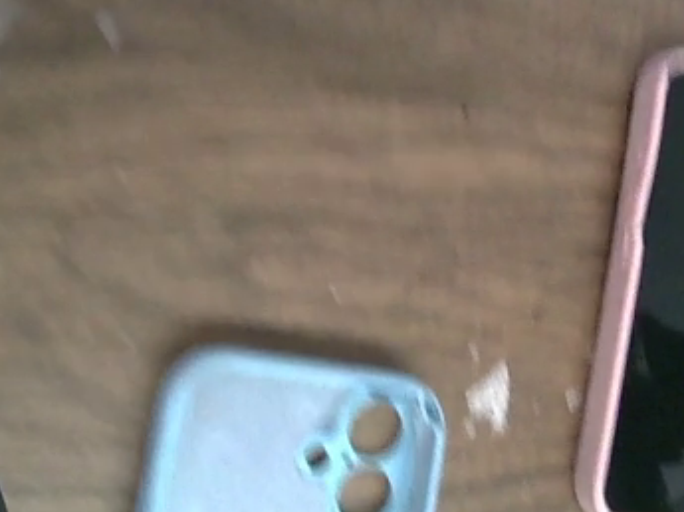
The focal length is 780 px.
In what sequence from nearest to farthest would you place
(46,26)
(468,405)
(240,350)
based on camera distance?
(46,26) < (240,350) < (468,405)

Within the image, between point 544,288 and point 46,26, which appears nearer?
point 46,26

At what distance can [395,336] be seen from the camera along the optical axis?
0.216 m

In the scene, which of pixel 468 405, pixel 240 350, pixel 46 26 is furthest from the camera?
pixel 468 405

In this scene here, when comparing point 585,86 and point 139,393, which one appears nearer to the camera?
point 139,393

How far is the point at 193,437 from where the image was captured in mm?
193

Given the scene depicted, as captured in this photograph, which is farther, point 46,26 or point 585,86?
point 585,86

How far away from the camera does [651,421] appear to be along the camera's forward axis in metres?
0.240

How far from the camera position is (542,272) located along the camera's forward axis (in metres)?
0.236

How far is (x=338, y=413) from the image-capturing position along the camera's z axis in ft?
0.683

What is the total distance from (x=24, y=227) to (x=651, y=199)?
178mm

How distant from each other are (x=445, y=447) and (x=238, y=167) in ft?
0.324

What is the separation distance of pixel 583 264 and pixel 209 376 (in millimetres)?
122

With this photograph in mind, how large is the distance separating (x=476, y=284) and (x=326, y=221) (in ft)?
0.167

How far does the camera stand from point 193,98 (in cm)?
19.2

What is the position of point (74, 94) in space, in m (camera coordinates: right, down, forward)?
(-0.062, -0.038, 0.181)

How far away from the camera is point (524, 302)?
233 millimetres

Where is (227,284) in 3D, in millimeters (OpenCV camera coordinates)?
(-29, 7, 197)

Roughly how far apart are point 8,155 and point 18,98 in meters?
0.013

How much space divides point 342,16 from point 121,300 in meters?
0.093

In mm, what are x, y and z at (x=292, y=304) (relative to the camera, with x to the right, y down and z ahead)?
(-13, 13, 204)

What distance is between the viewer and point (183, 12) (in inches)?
7.48

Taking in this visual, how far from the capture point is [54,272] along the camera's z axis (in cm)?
18.0
